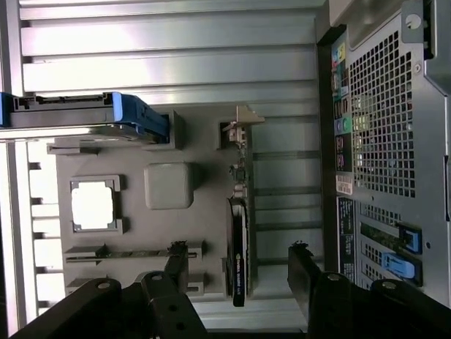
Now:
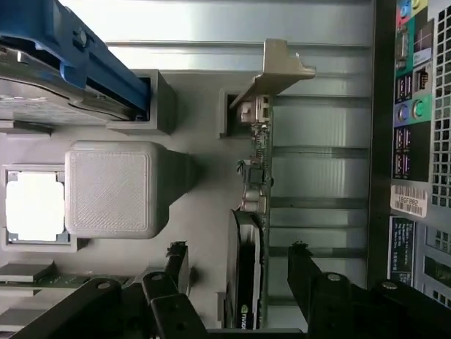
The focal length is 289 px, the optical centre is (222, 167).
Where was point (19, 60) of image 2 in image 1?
[121, 127]
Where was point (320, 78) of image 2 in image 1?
[283, 103]
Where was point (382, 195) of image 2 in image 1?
[330, 183]
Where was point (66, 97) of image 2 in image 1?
[129, 137]
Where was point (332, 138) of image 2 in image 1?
[295, 145]
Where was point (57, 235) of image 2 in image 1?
[108, 224]
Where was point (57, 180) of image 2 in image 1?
[106, 186]
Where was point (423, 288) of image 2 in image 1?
[360, 244]
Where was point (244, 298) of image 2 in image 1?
[237, 250]
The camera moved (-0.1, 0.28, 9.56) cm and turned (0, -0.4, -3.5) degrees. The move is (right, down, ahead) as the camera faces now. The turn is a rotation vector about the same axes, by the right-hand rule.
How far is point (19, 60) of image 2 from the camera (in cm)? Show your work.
In image 1: (121, 127)
Lens distortion: small
Corrected for the turn = (121, 127) rotated by (0, 0.4, 3.5) degrees = (126, 121)
Shift in x = 126 - 19 = 107 px
Pixels from centre = 126 - 222 = -96 px
Depth = (focal length × move right - pixels from centre × move ahead) / shift = (289 × (-0.1) - (-96) × 9.56) / 107 = (-28.9 - (-917.76)) / 107 = 888.86 / 107 = 8.3 cm
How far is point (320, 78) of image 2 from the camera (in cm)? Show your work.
In image 1: (283, 103)
Lens distortion: small
Corrected for the turn = (283, 103) rotated by (0, 0.4, 3.5) degrees = (289, 107)
Shift in x = 289 - 320 = -31 px
Pixels from centre = 289 - 222 = 67 px
Depth = (focal length × move right - pixels from centre × move ahead) / shift = (289 × (-0.1) - 67 × 9.56) / (-31) = (-28.9 - 640.52) / (-31) = -669.42 / (-31) = 21.6 cm
